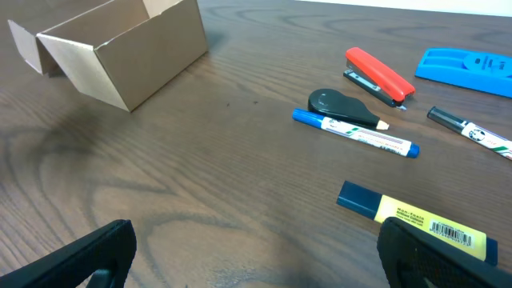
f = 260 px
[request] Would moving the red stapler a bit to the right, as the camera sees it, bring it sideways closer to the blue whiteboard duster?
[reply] Yes.
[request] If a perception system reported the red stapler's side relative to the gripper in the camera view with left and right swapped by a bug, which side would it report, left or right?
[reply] Left.
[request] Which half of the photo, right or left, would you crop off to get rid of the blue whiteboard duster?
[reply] Right.
